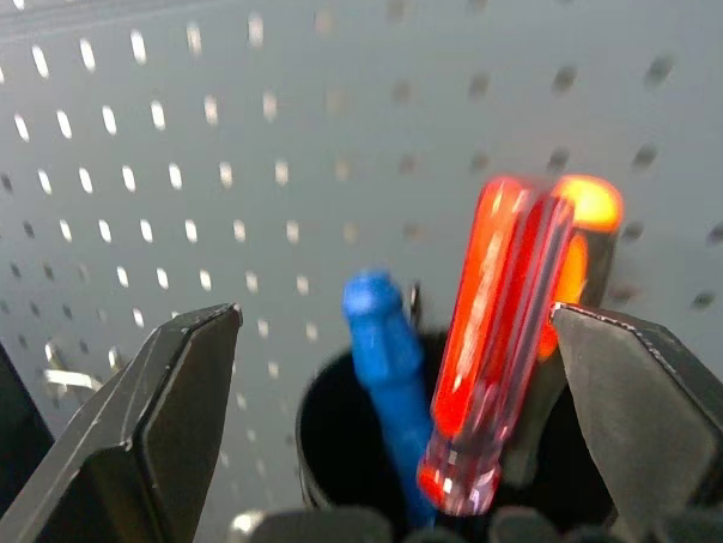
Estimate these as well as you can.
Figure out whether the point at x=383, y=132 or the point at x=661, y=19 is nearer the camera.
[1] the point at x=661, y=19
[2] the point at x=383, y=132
[1]

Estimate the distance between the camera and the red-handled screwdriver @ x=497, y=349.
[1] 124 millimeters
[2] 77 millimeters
[1]

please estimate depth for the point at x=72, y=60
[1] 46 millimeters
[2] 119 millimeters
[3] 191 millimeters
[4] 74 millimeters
[3]

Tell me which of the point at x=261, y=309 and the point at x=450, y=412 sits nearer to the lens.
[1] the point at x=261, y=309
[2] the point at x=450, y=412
[2]

